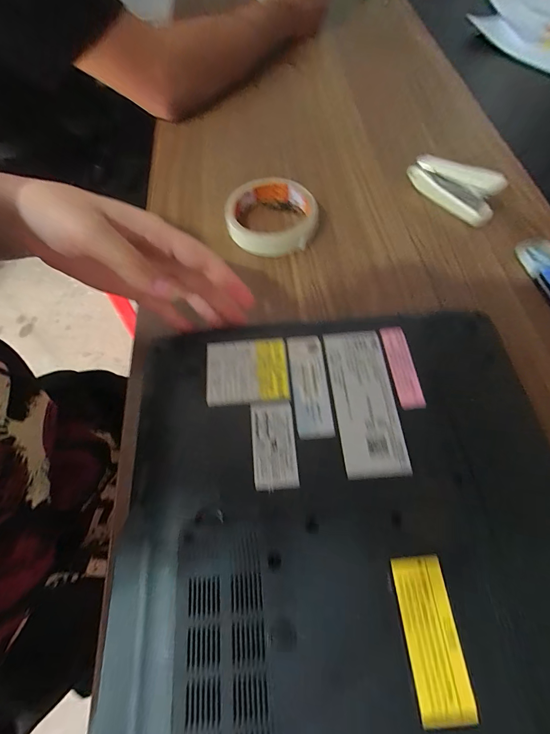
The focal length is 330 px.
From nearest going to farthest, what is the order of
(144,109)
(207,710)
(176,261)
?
(207,710)
(176,261)
(144,109)

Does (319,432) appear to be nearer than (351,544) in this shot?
No

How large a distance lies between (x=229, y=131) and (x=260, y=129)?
4.1 centimetres

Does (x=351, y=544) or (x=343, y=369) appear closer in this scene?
(x=351, y=544)

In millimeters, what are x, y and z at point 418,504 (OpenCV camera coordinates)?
(81, 78, 184)

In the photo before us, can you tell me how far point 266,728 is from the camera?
14.4cm

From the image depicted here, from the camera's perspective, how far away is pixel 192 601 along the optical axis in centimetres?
16.4

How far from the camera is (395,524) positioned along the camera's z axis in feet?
0.586

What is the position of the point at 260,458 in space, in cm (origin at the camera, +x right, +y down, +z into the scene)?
(-0.9, 5.6, 19.7)

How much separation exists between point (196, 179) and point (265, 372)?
0.397m

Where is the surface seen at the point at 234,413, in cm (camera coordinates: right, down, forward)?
(-2.6, 3.0, 21.0)

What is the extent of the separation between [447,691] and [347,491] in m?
0.094

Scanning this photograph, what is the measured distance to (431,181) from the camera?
0.341 meters

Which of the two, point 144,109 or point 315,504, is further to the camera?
point 144,109

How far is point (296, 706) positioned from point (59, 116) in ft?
2.397

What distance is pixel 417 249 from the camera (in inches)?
12.72

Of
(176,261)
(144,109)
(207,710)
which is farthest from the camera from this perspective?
(144,109)

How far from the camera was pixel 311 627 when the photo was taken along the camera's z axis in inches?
6.38

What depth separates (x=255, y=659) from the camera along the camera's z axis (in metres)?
0.155

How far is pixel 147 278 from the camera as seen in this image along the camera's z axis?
18.9 centimetres

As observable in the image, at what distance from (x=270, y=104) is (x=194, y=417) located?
1.448ft

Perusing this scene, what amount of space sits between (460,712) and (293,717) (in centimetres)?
7.5

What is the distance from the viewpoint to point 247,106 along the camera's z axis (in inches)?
16.88
